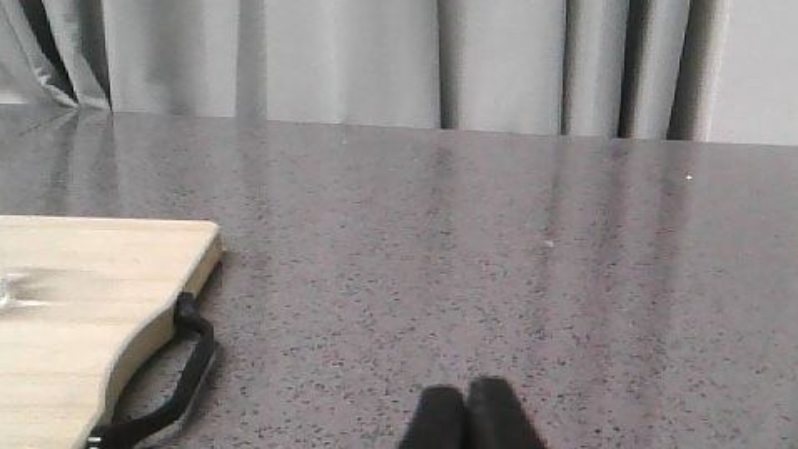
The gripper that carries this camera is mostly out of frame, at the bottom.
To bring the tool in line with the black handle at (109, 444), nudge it left.
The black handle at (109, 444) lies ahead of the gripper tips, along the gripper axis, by 12.2 cm.
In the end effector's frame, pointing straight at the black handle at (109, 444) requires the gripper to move down.
